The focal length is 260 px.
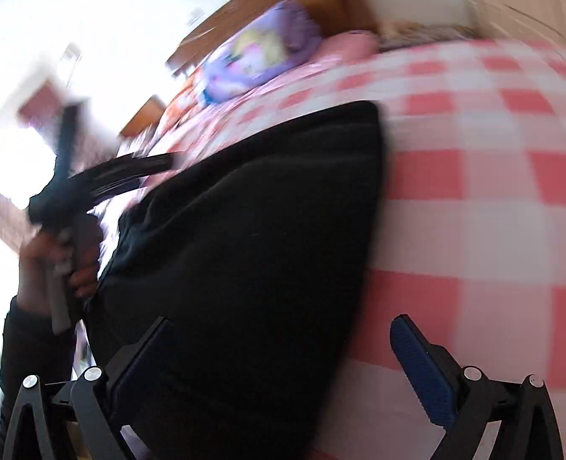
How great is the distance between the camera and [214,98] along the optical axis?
1.366 m

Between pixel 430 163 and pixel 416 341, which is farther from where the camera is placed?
pixel 430 163

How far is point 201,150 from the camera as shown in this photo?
1.482ft

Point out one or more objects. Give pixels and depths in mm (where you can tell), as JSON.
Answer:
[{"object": "purple floral quilt", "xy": [261, 55], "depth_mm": 1044}, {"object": "wooden headboard", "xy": [243, 10]}, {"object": "red-and-white checked bedsheet", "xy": [493, 229], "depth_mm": 100}]

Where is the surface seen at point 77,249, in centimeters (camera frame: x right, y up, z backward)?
(-20.0, -1.4, -19.4)

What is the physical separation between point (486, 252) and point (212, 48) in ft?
7.407

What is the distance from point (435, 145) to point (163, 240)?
0.243m

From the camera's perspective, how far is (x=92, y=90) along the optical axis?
2.606 metres

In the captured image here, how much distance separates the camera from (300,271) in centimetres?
14.3

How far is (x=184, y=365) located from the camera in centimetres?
13.7

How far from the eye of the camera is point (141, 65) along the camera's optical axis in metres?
2.119

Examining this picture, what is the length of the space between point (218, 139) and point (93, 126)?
14.702ft

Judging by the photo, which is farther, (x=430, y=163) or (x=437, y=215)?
(x=430, y=163)

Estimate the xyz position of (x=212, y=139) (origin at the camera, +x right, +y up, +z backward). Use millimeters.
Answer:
(-137, 177, -471)

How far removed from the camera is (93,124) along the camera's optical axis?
3245mm

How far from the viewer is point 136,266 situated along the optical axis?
232mm

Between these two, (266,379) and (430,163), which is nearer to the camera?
(266,379)

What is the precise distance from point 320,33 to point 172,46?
148.9 centimetres
